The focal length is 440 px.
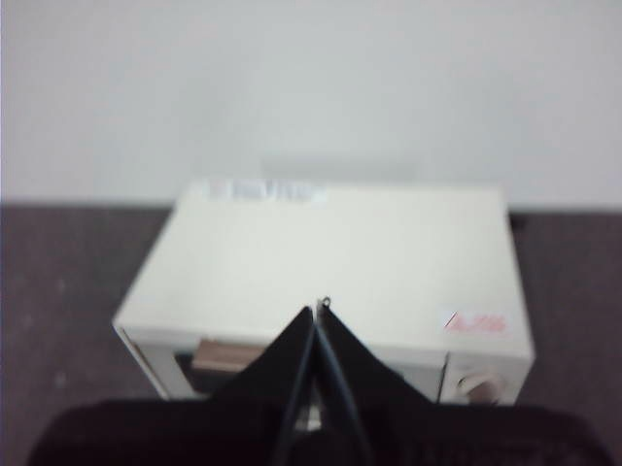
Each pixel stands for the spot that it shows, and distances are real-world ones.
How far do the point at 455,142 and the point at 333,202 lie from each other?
0.954 feet

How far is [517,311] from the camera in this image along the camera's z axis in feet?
1.186

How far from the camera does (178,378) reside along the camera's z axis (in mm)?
454

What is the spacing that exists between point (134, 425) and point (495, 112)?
66.7 centimetres

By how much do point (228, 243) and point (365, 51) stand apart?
0.330m

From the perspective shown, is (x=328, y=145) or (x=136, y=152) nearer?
(x=328, y=145)

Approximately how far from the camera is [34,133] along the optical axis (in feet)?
2.454

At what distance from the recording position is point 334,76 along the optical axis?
620 mm

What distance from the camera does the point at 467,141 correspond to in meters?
0.668

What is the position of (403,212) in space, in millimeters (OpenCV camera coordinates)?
(90, -21, 461)

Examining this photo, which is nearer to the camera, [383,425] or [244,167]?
[383,425]

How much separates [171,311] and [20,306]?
1.418 ft

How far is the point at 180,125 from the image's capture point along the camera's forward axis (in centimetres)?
70.7

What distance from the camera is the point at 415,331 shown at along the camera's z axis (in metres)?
0.357

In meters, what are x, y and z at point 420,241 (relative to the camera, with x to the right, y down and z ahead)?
(0.099, 0.009, 0.428)

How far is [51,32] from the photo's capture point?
2.035 feet

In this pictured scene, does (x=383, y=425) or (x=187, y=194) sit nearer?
(x=383, y=425)

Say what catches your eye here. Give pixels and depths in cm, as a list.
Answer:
- tan handle (222, 354): 37.5 cm
